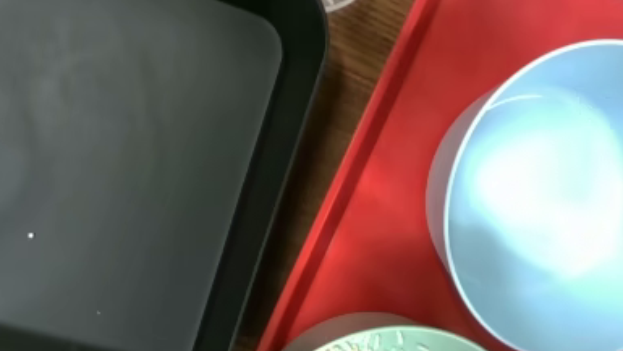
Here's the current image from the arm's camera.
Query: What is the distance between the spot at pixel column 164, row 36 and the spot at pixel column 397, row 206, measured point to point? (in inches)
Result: Around 4.7 inches
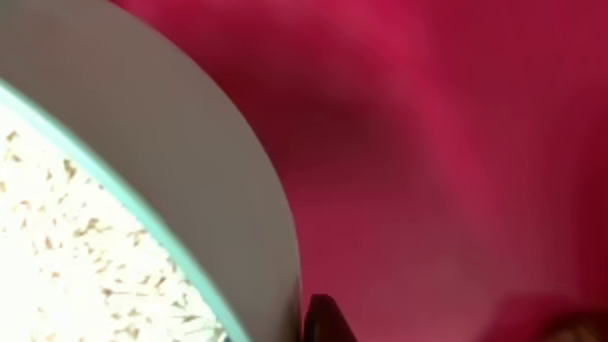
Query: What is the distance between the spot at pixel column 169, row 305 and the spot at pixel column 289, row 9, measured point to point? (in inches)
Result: Around 3.3 inches
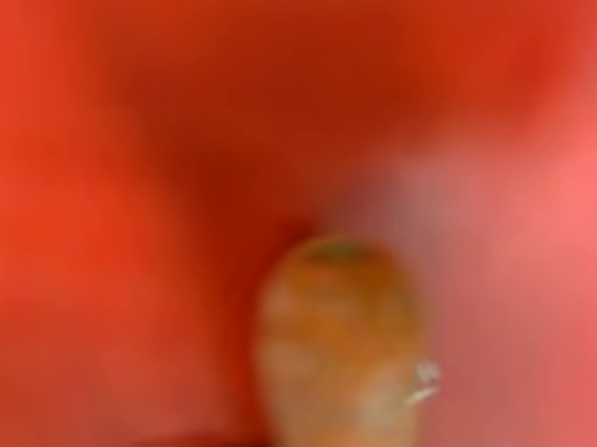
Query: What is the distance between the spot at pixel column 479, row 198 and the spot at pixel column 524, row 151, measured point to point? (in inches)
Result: Around 0.7 inches
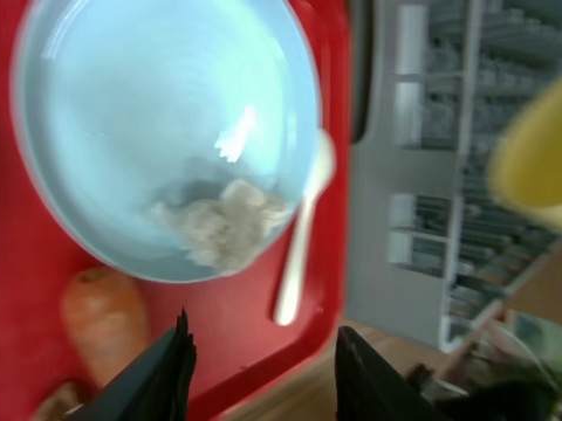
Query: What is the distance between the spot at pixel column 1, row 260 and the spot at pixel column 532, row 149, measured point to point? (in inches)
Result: Around 9.9 inches
